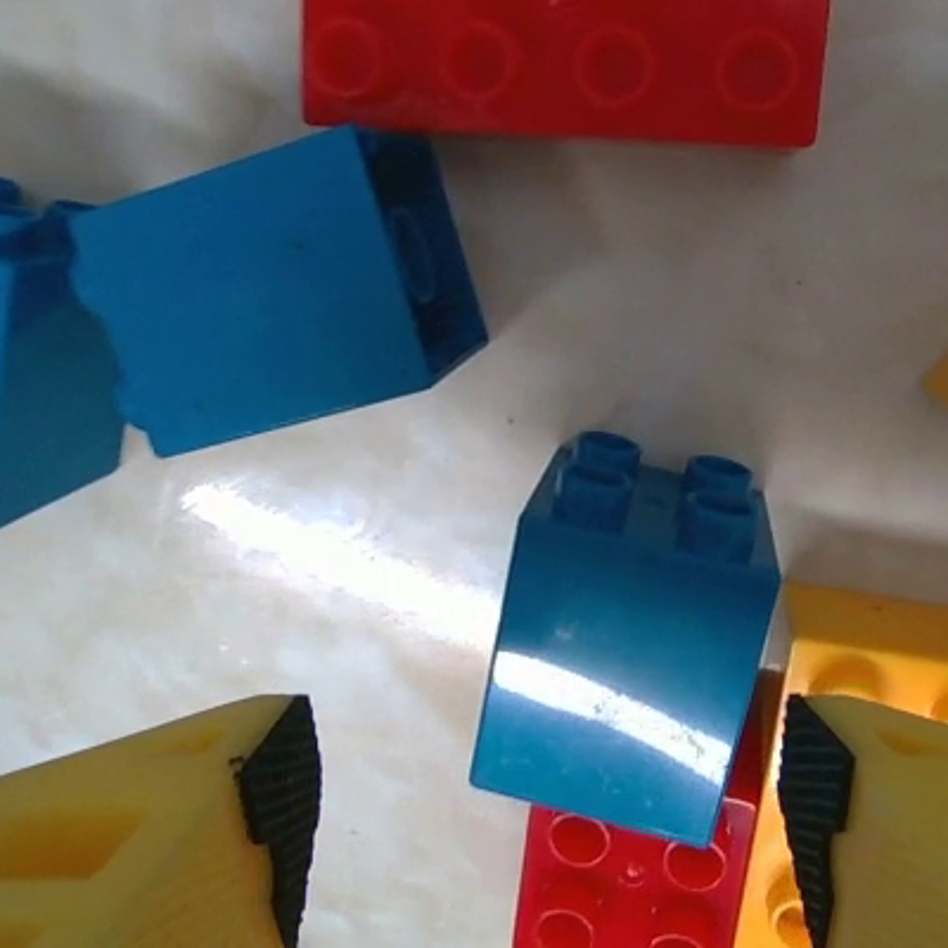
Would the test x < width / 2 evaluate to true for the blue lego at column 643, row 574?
No
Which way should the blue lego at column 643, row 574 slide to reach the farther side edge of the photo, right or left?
Left
